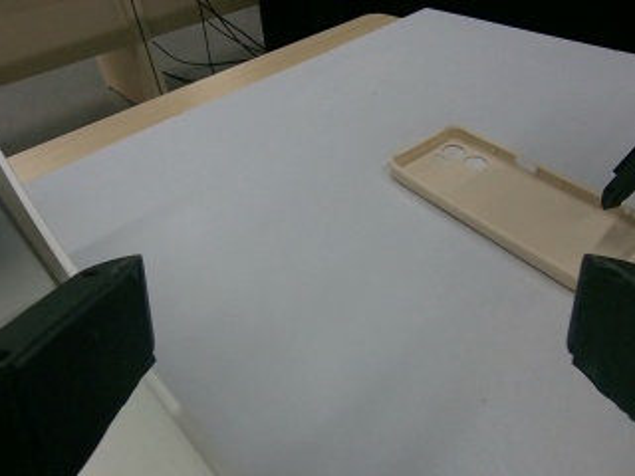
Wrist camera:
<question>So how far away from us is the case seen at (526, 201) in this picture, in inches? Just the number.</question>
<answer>11.7</answer>
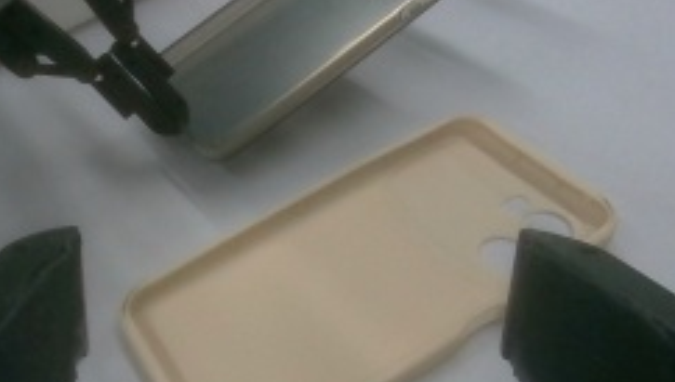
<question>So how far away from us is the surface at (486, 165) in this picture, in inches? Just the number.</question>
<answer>10.2</answer>
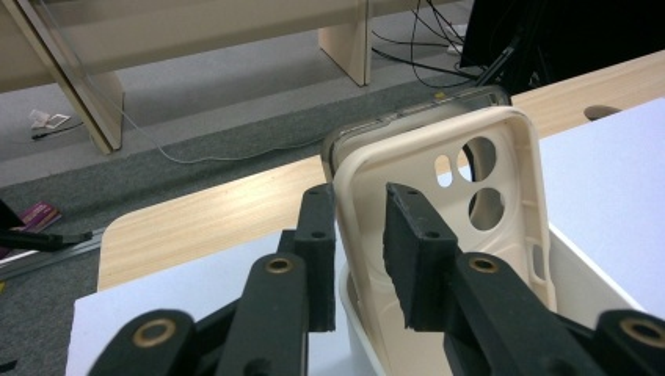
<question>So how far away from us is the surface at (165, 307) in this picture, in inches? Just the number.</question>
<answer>9.3</answer>
